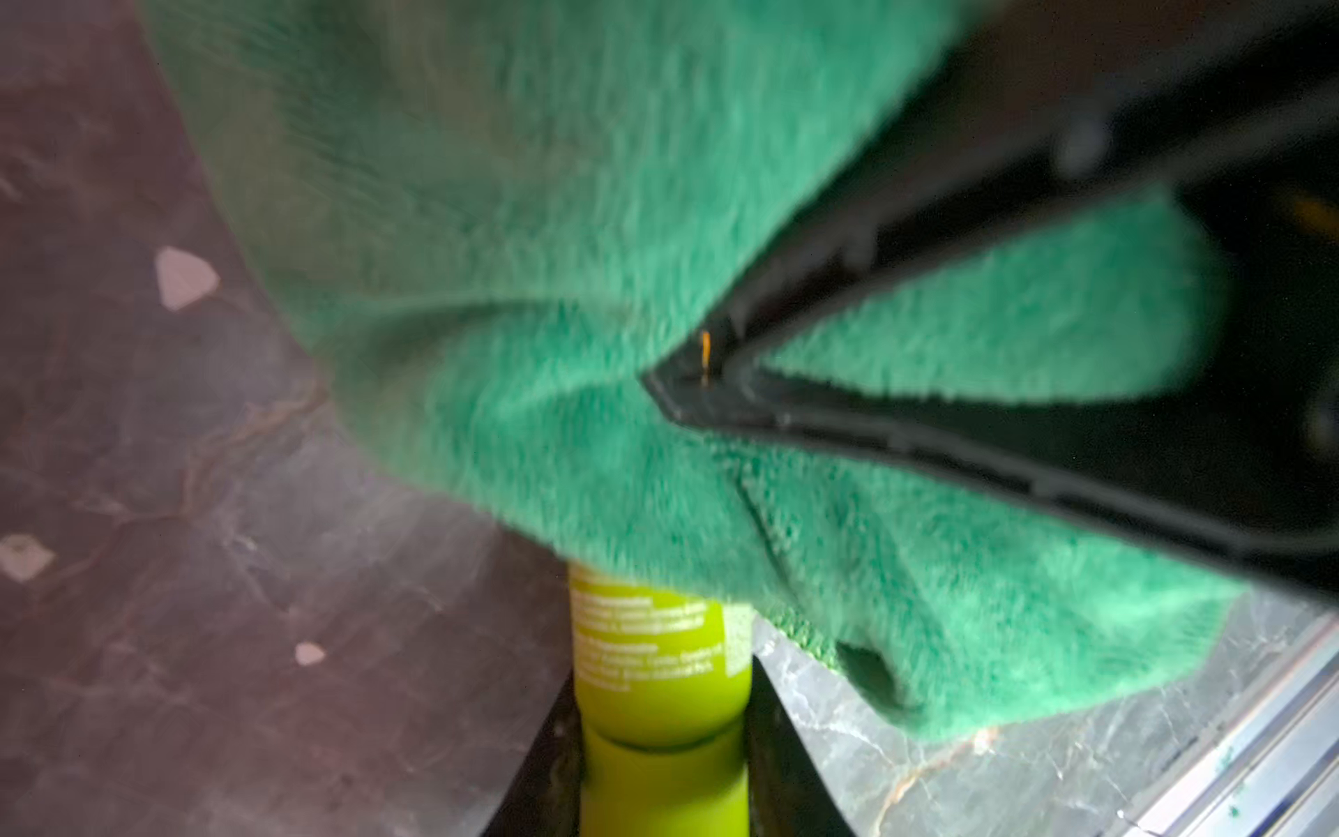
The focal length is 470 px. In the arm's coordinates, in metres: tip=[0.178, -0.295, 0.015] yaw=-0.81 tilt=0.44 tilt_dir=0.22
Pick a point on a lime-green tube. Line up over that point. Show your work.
Lime-green tube: pixel (662, 649)
Spot straight below the gripper: (666, 680)
Gap right in the image ≈ -0.006 m
Gap up in the image ≈ 0.018 m
Image right, in the arm's axes = (cos(yaw), sin(yaw)) = (cos(-0.81), sin(-0.81)) = (0.689, -0.724)
Image up, in the arm's axes = (-sin(yaw), cos(yaw)) = (0.724, 0.689)
Move = gap right · image right + gap up · image up = -0.006 · (0.689, -0.724) + 0.018 · (0.724, 0.689) = (0.009, 0.017) m
Target = tip + move = (0.178, -0.295) + (0.009, 0.017) = (0.187, -0.278) m
Length of the move = √(0.009² + 0.017²) = 0.019 m
Lined up already (within 0.02 m)? 0.019 < 0.02, so yes
